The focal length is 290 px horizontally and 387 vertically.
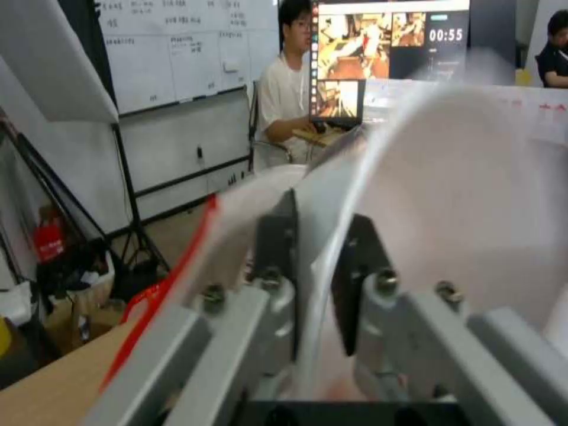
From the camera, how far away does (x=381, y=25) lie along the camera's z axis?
43.50 inches

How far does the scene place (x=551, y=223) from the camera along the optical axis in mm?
193

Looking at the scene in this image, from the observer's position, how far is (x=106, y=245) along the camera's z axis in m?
2.12

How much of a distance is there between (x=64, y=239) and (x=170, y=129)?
1.06 metres

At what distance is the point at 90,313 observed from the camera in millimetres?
1617

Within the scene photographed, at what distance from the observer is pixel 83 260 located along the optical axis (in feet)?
6.34

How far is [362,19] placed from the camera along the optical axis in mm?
1117

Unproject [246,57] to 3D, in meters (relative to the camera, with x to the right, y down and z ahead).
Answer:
(-0.339, -1.093, 2.689)

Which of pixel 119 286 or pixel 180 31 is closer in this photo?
pixel 119 286

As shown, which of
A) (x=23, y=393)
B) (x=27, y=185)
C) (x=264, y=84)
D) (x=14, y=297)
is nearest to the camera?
(x=23, y=393)

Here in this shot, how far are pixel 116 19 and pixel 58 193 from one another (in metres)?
1.08

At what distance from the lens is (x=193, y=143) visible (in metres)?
2.76

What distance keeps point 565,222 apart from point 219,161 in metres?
2.93

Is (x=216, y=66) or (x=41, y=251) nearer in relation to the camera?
(x=41, y=251)

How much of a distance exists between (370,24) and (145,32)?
179.6 cm

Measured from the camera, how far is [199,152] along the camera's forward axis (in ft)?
9.22

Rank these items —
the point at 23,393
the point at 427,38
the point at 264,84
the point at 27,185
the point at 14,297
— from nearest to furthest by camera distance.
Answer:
the point at 23,393, the point at 14,297, the point at 427,38, the point at 264,84, the point at 27,185

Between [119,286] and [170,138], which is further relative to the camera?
[170,138]

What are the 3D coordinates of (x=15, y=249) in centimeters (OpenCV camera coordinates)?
(-138.2, 14.6, 147.1)

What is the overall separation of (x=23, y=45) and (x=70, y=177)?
1.32m

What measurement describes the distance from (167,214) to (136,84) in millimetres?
937

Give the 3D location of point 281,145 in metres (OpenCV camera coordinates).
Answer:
(-0.009, -0.313, 1.778)

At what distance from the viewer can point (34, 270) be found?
173.2 cm
